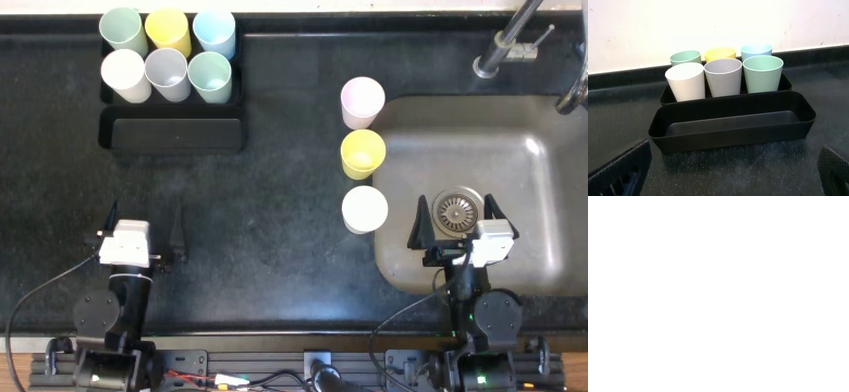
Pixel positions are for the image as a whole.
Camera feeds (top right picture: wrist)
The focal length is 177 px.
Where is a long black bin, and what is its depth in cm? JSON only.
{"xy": [729, 133], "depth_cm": 27.7}
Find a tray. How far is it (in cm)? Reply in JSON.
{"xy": [786, 84], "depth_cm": 38.5}
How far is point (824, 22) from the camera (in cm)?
47.1
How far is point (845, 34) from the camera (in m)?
0.492
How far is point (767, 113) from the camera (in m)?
0.357
